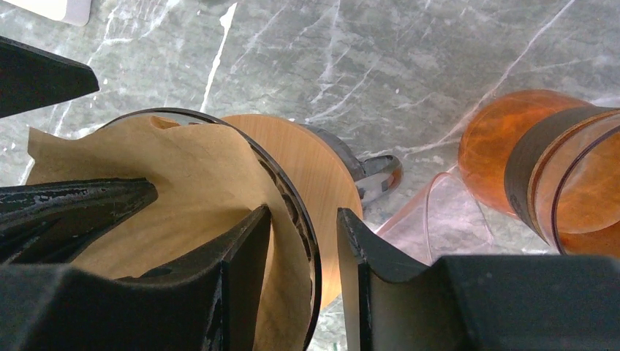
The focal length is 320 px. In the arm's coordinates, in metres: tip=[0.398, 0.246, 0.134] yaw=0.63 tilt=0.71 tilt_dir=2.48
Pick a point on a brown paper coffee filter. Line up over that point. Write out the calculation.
Brown paper coffee filter: pixel (156, 238)
Spot straight below the gripper: (311, 205)
Gap right in the picture ≈ -0.057 m
Gap up in the picture ≈ -0.005 m
Picture right, in the arm's axes = (cos(yaw), sin(yaw)) = (cos(0.63), sin(0.63)) = (0.808, 0.589)
Picture up, in the arm's axes = (-sin(yaw), cos(yaw)) = (-0.589, 0.808)
Move = gap right * picture right + gap up * picture up = -0.057 * (0.808, 0.589) + (-0.005) * (-0.589, 0.808) = (-0.043, -0.038) m
Target = tip + move = (0.398, 0.246) + (-0.043, -0.038) = (0.355, 0.208) m
Distance to move = sqrt((-0.043)^2 + (-0.038)^2) = 0.057 m
Lined up before moving (within 0.02 m)? 0.057 >= 0.02, so no
